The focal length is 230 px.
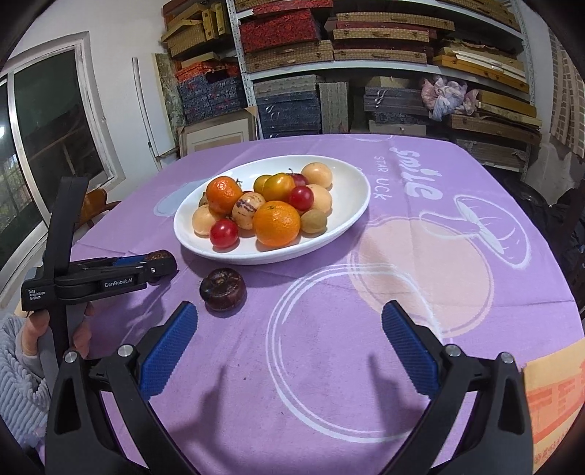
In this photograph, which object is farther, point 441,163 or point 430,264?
point 441,163

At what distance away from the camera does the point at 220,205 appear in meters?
0.25

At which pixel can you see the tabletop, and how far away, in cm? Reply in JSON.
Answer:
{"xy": [421, 256], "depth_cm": 20.1}

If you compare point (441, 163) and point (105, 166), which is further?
point (105, 166)

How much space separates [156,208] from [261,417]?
1.414 feet

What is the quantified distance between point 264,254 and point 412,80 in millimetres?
1440

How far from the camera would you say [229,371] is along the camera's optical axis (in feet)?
0.47

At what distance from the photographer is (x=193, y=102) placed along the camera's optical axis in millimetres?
1349

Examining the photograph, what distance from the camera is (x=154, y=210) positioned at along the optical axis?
1.310 ft

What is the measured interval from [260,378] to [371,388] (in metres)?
0.08

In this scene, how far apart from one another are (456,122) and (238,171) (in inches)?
46.03

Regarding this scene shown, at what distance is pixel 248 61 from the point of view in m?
1.03

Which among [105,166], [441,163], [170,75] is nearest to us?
[441,163]

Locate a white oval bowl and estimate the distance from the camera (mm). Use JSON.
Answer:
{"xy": [351, 219], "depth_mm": 205}

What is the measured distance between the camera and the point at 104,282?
129 millimetres

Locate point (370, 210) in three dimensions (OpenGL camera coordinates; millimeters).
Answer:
(106, 38, -275)

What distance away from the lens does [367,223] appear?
25.6cm

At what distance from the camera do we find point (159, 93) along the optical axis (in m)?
1.16

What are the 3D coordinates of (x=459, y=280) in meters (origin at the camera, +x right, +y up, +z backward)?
(0.163, -0.038, -0.167)
